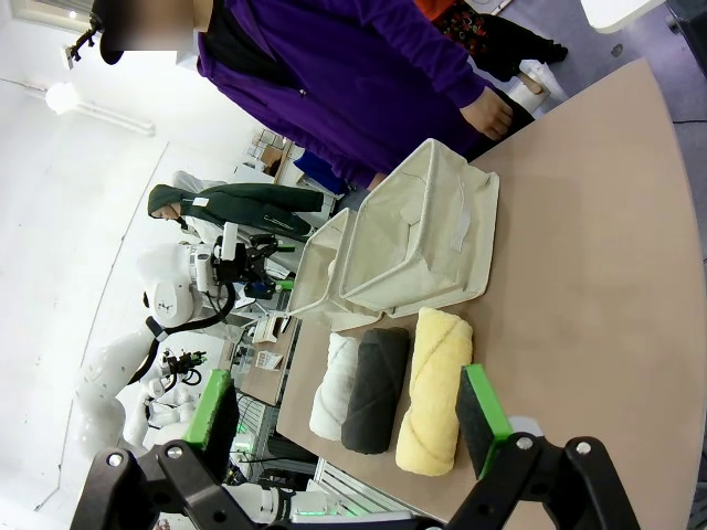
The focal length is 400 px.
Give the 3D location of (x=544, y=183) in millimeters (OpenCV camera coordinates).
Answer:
(268, -128, 515)

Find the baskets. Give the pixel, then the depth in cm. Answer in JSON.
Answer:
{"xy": [420, 236], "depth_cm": 52.5}

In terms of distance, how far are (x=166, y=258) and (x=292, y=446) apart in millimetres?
1600

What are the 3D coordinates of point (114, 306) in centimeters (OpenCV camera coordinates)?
(-325.1, 43.8, 474.7)

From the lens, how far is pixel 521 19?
2.00m

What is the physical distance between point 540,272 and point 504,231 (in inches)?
4.39

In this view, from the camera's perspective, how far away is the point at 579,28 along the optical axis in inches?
58.53

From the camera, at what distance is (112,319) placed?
468.4cm

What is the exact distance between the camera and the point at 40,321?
410.6 cm

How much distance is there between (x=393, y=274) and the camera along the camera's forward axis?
57.3 cm

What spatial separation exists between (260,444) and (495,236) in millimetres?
1857

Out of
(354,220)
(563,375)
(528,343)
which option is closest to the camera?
(563,375)

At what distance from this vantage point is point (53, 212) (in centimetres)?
444.4

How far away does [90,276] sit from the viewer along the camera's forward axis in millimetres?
4650

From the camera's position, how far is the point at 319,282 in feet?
3.42

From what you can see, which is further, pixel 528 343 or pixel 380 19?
pixel 380 19

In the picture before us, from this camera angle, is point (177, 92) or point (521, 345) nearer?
point (521, 345)

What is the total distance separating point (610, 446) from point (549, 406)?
3.69 inches
